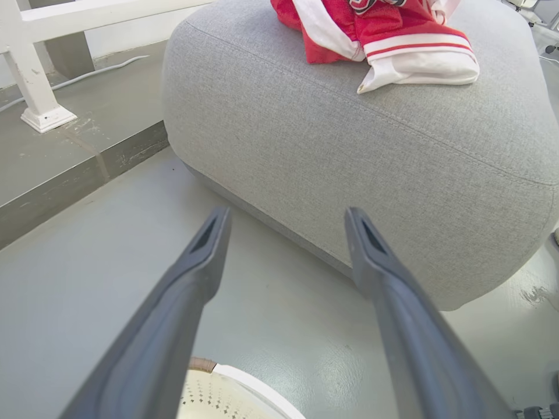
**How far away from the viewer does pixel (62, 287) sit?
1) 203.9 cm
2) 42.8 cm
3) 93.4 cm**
2) 42.8 cm

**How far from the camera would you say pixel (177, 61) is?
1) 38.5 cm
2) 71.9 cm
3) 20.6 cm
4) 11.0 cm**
1) 38.5 cm

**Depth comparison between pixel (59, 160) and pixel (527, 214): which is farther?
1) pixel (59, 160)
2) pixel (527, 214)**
1) pixel (59, 160)

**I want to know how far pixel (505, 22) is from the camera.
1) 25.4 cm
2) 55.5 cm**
2) 55.5 cm

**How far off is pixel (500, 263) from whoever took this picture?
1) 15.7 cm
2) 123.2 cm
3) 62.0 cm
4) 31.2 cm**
4) 31.2 cm

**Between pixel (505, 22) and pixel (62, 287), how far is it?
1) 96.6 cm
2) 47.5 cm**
1) 96.6 cm

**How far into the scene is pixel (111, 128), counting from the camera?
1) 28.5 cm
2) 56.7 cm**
2) 56.7 cm

